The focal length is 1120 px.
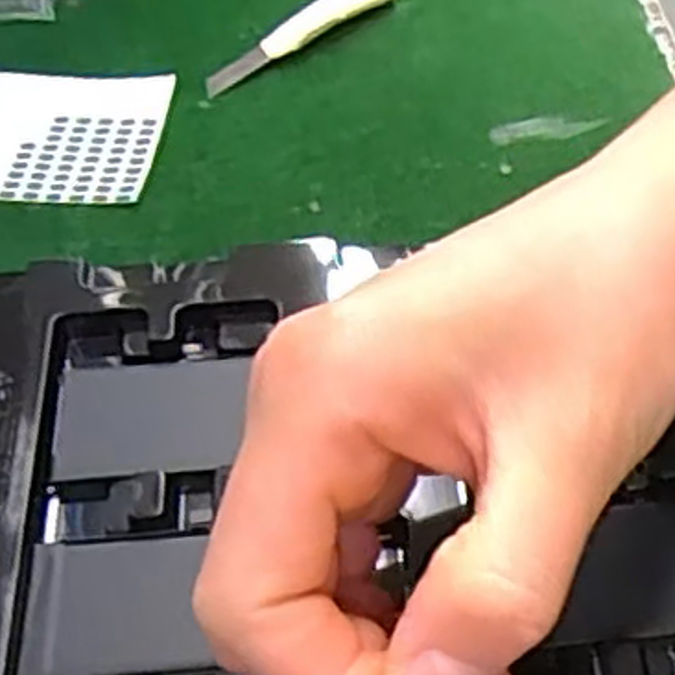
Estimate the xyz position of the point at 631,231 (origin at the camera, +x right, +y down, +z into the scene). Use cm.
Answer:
(5.4, -2.0, 20.4)

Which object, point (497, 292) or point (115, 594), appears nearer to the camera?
point (497, 292)

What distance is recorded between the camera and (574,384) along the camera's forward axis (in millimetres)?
189

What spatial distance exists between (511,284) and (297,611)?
0.215 feet

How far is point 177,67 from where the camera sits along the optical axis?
431 millimetres

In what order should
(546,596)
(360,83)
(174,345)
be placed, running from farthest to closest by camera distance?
(360,83) → (174,345) → (546,596)

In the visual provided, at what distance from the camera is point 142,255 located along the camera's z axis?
0.382 m

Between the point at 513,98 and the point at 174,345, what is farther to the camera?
the point at 513,98

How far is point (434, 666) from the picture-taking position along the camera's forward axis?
182mm

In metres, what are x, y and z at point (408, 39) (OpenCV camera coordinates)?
(0.028, -0.117, 0.441)

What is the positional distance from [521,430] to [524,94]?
0.258 metres

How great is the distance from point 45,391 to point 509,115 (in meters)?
0.199

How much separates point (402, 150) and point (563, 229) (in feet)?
0.664

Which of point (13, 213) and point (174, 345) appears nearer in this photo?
point (174, 345)

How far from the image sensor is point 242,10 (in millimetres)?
455

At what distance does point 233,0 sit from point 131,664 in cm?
28.8

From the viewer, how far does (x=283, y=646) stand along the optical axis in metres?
0.182

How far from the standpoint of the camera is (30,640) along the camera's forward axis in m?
0.271

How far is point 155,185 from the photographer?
397mm

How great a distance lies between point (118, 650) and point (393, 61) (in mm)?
255

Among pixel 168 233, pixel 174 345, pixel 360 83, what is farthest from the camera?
pixel 360 83

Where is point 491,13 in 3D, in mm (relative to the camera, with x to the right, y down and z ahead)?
(62, -130, 448)

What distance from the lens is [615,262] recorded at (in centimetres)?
19.9
